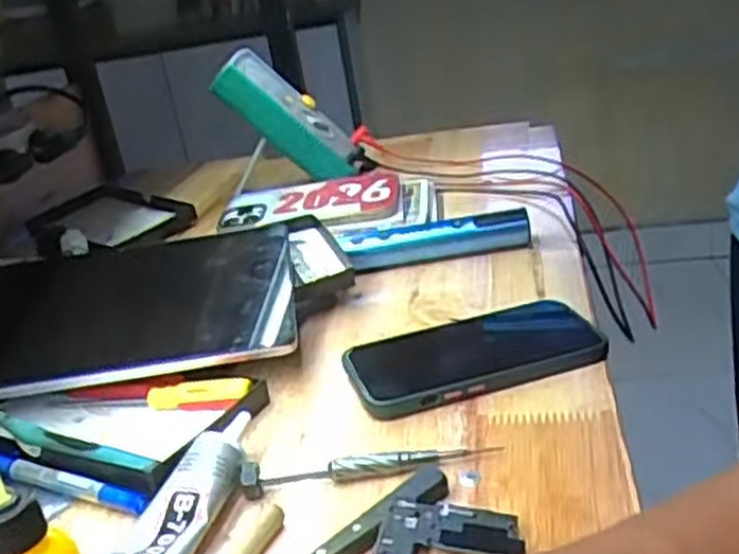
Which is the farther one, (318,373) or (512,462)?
(318,373)

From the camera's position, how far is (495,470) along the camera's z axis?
0.399 meters

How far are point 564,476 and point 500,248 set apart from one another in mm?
279

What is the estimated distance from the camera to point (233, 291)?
1.844 feet

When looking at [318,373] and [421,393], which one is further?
[318,373]

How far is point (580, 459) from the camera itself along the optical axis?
402 mm

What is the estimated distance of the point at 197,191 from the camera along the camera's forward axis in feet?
3.278

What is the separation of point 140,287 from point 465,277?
25.5 centimetres

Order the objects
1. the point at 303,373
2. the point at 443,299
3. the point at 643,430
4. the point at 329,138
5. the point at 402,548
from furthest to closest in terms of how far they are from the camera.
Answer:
the point at 643,430
the point at 329,138
the point at 443,299
the point at 303,373
the point at 402,548

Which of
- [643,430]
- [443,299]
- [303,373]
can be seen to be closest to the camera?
[303,373]

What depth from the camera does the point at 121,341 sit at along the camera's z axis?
0.733 metres

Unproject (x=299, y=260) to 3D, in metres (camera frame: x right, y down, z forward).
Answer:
(-0.052, -0.013, 0.617)

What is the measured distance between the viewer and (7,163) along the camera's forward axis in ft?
2.690

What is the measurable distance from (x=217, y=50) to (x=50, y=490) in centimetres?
109.9

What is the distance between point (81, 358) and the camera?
2.483ft

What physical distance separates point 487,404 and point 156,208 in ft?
1.712

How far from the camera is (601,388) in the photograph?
1.492 feet

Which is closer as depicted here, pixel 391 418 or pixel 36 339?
pixel 391 418

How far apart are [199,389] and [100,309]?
0.827ft

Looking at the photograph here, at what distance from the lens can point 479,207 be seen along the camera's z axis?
775 mm

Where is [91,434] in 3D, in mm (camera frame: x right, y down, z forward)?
(-169, 96, 500)

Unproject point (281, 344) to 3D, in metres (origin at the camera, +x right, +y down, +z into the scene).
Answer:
(-0.053, 0.041, 0.496)

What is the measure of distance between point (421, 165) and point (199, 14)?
1734 mm
